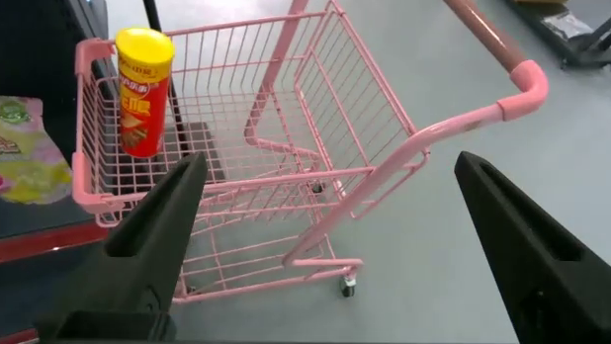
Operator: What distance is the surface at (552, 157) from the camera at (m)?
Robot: About 1.67 m
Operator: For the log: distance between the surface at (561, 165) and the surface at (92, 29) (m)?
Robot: About 2.01 m
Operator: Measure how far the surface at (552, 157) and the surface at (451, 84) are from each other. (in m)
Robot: About 0.64 m
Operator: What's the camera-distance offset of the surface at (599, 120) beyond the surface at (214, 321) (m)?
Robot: About 0.95 m
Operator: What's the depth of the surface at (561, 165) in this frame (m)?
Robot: About 1.66 m
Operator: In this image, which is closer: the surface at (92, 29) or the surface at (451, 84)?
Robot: The surface at (92, 29)
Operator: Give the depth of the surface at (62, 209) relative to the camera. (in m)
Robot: About 0.57 m
